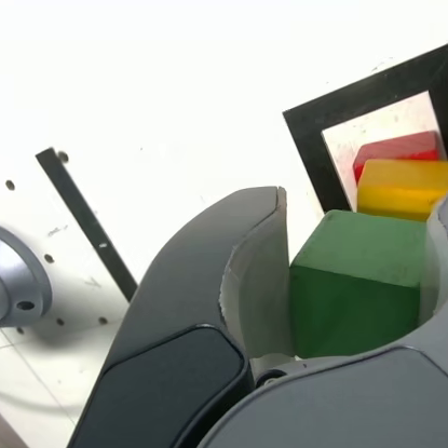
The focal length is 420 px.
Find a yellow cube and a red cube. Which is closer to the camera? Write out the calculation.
Yellow cube: at (404, 198), depth ≈ 16.2 cm
Red cube: at (418, 146), depth ≈ 21.0 cm
Compare the depths: 16.2 < 21.0
Closer: yellow cube
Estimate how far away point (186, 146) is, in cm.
27.4
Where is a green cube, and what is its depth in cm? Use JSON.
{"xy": [378, 299], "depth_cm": 12.0}
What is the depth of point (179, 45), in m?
0.246
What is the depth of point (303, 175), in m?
0.261
